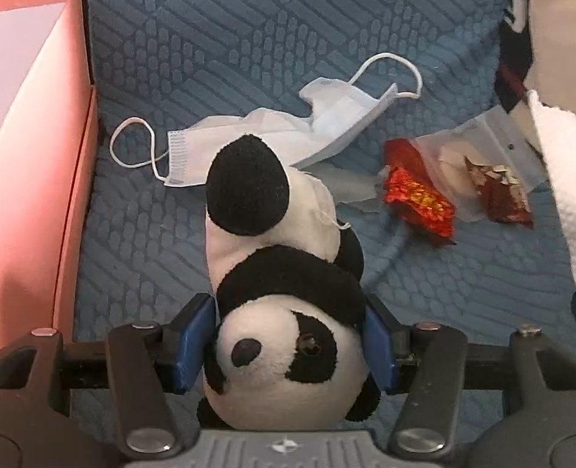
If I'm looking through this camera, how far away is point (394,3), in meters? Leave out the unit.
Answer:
0.329
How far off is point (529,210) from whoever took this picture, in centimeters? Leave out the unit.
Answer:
31.1
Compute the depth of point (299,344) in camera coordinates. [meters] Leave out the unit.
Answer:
0.128
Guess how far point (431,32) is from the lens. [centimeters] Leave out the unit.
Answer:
35.1
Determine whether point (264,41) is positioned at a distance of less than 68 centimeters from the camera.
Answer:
yes
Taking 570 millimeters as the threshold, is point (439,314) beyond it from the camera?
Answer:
no
